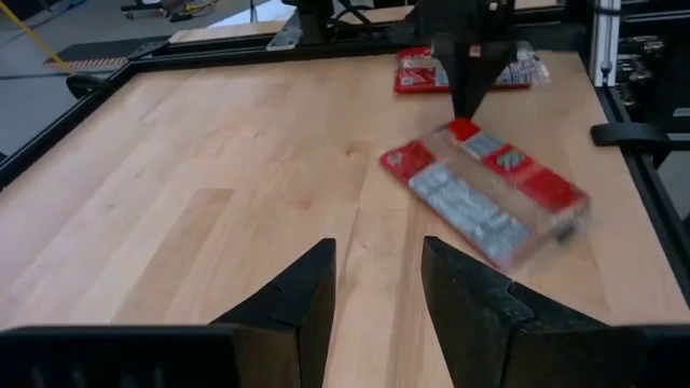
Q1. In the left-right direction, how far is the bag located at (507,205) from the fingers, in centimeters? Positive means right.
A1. +12.3

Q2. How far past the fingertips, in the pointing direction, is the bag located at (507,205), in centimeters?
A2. 17.6

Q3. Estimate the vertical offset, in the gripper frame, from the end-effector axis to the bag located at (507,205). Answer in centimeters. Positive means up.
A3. -5.0

